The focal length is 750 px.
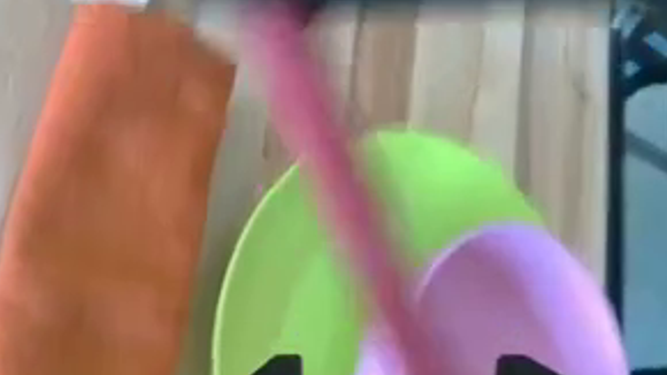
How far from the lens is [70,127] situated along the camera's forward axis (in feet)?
0.981

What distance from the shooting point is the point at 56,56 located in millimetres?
326

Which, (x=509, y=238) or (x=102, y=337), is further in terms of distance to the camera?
(x=509, y=238)

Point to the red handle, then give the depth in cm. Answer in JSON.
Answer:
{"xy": [346, 189], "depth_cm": 11.1}

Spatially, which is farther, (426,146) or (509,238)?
(426,146)

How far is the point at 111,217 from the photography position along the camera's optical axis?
0.299 meters

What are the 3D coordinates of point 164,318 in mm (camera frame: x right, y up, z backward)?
(-69, -54, -302)

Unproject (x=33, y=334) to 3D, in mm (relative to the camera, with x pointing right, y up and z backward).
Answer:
(-110, -54, -269)

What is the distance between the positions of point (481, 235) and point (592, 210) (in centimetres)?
22.9

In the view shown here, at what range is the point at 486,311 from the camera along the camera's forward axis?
0.377m

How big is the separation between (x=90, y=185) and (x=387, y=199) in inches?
6.53

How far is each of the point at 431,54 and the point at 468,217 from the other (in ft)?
0.348

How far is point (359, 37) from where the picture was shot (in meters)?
0.437

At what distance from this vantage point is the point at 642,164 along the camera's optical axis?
231.5cm

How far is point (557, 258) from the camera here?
0.357m

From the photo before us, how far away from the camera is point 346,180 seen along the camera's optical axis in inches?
4.39

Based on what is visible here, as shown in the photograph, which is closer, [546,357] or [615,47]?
[546,357]

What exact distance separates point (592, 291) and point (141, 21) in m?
0.248
